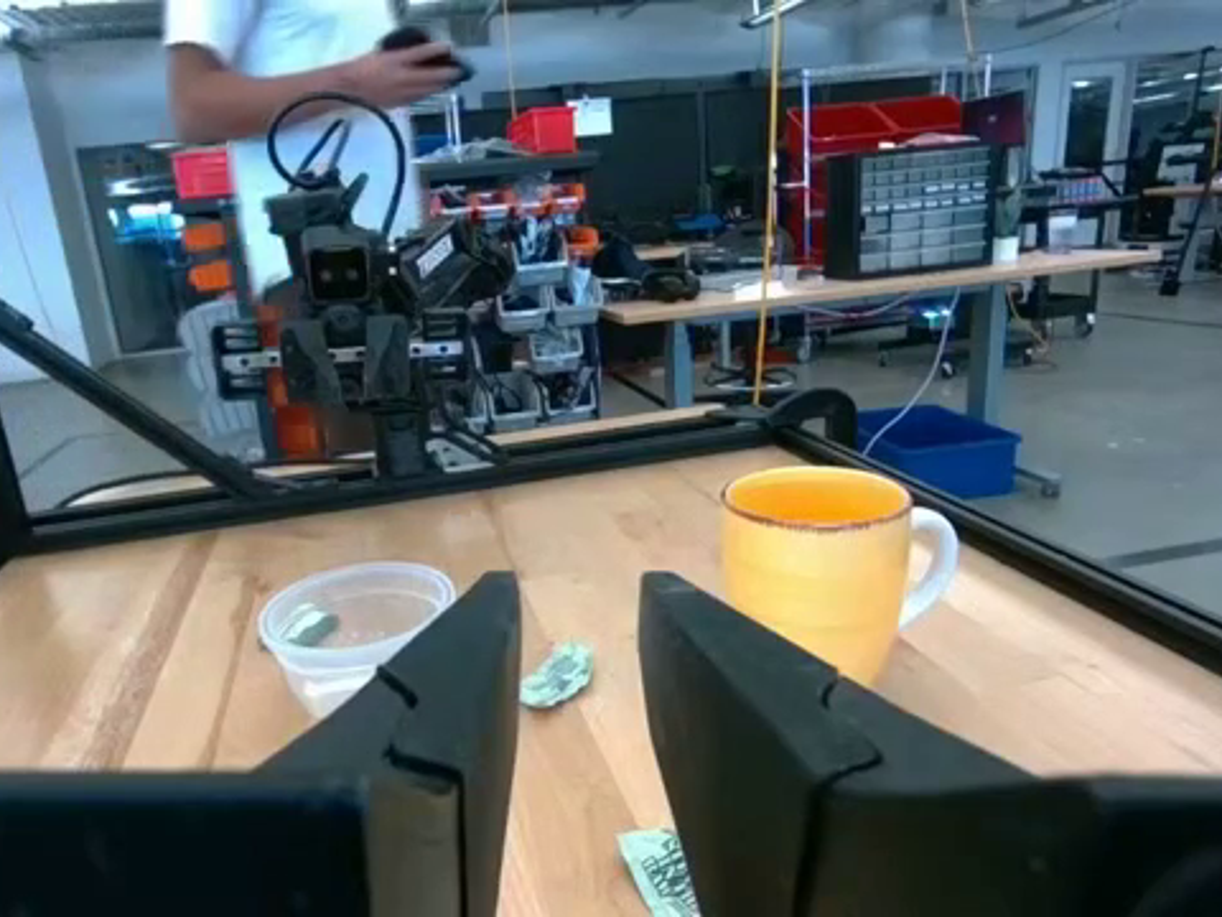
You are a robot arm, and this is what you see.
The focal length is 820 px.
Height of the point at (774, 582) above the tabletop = 7.5 centimeters
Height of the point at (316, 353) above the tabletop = 16.7 centimeters
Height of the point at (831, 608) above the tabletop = 6.4 centimeters
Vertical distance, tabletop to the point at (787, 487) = 9.8 centimeters
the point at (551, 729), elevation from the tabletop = 0.0 centimeters
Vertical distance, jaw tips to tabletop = 20.3 centimeters
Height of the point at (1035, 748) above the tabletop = 0.0 centimeters
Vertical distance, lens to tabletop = 25.5 centimeters
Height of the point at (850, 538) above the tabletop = 9.9 centimeters
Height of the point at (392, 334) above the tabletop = 17.3 centimeters
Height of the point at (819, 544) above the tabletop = 9.6 centimeters
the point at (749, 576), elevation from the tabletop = 7.4 centimeters
